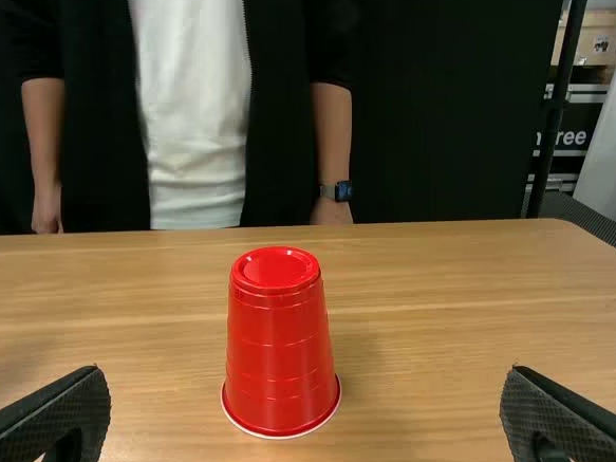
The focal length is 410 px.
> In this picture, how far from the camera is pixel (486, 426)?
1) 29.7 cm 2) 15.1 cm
1
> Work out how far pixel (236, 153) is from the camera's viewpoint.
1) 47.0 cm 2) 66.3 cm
2
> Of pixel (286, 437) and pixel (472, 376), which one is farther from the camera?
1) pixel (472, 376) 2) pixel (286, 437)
1
